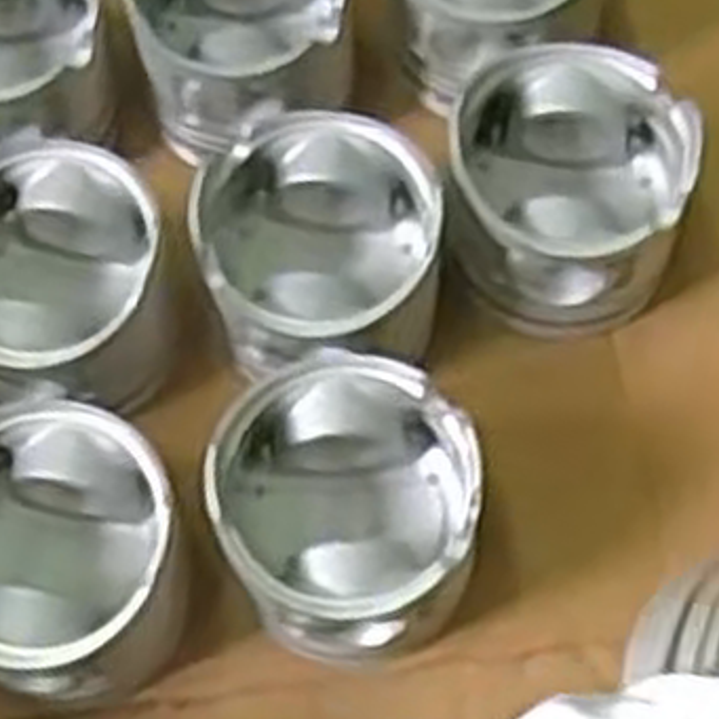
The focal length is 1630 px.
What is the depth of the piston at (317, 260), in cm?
64.1
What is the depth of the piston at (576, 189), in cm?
65.7
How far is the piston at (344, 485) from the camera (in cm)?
59.7
